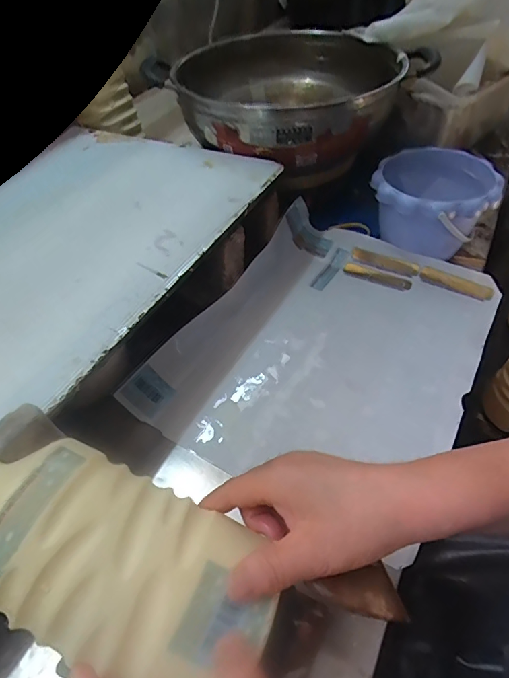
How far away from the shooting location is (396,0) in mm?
948

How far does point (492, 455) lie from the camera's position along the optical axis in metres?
0.27

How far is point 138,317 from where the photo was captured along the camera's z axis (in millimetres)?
383

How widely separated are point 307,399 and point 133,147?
432 millimetres

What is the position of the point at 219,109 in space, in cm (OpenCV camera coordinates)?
(-4.4, -28.4, 52.3)

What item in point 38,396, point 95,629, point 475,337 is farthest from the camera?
point 475,337

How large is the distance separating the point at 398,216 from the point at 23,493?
491 millimetres

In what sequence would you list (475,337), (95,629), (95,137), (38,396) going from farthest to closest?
(95,137) → (475,337) → (38,396) → (95,629)

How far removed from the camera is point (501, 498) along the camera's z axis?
0.25m

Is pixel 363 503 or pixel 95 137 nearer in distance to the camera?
pixel 363 503

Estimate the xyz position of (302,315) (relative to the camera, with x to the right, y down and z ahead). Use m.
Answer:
(0.061, -0.030, 0.539)

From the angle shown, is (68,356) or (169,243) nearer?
(68,356)

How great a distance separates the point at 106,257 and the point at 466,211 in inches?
16.05

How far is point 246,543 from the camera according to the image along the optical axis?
0.26 metres

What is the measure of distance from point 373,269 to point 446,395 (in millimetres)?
207

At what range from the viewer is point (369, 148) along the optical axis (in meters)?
0.64

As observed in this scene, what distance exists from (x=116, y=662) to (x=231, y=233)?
38.3 centimetres

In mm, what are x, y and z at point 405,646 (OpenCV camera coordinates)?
(126, 256, 353)

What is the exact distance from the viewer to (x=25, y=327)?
1.266ft

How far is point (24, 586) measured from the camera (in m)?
0.23

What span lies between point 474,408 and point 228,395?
1.546 feet

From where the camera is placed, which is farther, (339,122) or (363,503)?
(339,122)

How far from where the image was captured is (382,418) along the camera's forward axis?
441 millimetres
